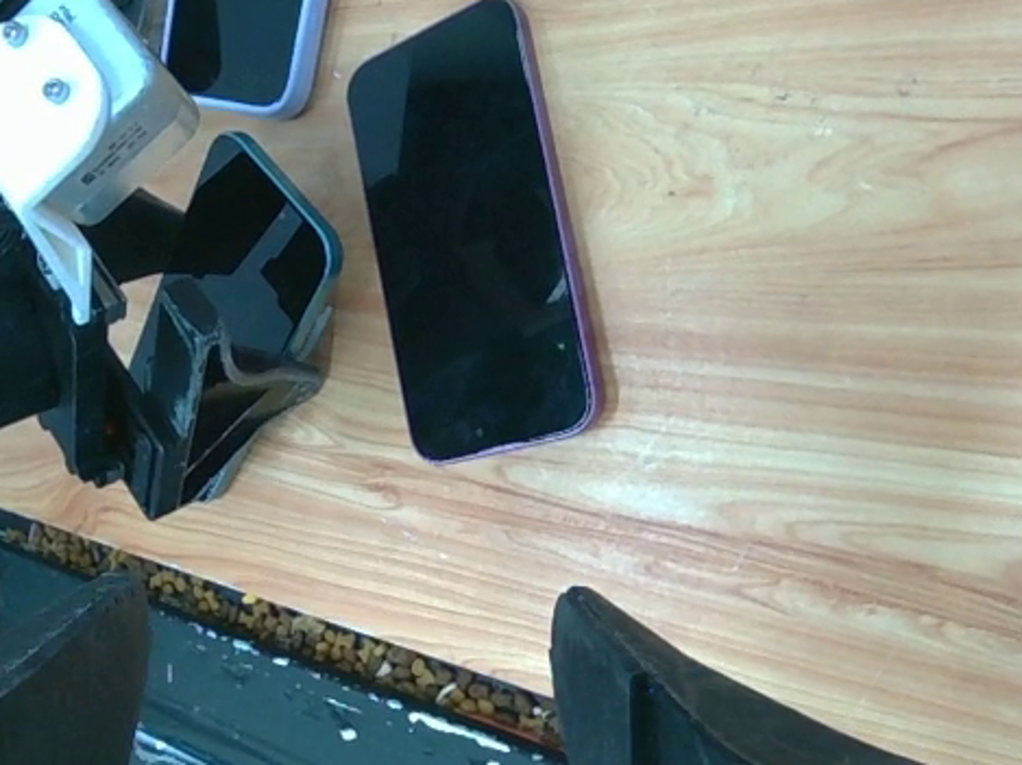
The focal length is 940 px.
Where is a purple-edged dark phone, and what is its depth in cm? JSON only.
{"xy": [447, 105], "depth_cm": 31.4}
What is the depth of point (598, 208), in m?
0.295
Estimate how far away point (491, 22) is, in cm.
30.2
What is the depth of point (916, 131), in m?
0.243
